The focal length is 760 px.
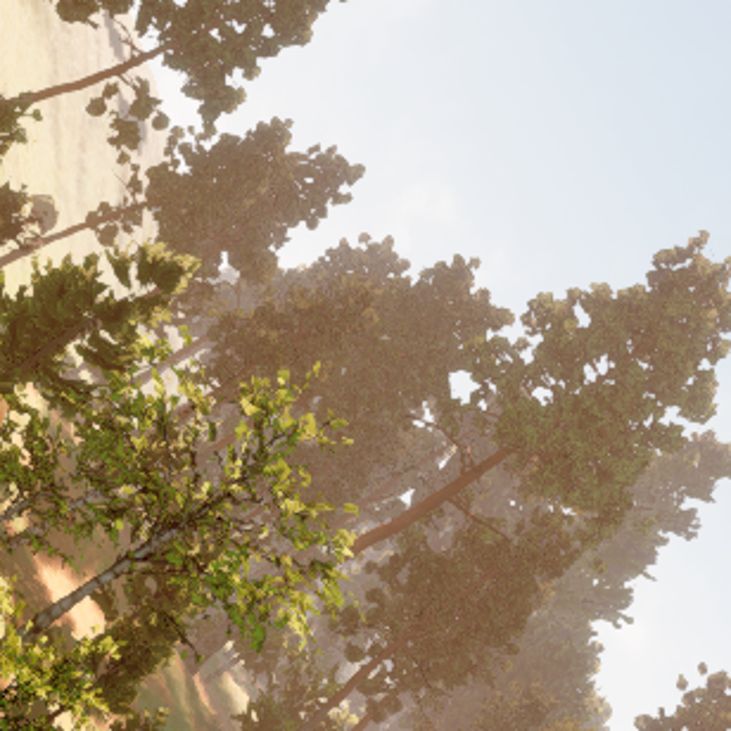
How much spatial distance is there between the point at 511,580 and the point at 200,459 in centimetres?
2576

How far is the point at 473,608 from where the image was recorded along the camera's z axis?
202ft

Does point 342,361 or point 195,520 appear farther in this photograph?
point 342,361

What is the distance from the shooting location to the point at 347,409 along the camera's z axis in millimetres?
61751

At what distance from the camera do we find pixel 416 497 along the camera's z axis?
78.4 meters

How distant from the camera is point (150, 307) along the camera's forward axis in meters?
33.1

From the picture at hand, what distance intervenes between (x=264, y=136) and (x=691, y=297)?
36.4m

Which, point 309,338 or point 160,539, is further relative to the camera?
point 309,338

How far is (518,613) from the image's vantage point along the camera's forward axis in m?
55.8

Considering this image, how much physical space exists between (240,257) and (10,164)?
2904 cm

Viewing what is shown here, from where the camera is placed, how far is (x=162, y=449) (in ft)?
124

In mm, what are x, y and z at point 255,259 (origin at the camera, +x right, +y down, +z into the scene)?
(-9151, -8696, 61264)

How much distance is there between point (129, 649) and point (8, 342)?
13492 millimetres

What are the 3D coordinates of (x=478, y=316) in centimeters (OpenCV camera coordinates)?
(971, -439, 6741)

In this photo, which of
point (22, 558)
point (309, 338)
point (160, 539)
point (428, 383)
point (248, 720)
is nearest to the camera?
point (160, 539)

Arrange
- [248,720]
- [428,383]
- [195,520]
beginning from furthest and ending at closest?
[428,383]
[248,720]
[195,520]

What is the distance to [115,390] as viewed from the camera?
84.6 ft

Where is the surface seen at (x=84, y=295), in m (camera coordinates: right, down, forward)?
(-12.00, -3.01, 31.50)

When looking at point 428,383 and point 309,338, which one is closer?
point 309,338

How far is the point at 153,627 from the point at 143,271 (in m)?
14.4

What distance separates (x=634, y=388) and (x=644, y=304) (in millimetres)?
7087

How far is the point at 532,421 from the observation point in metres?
56.1

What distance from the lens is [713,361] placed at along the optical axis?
61.6 metres
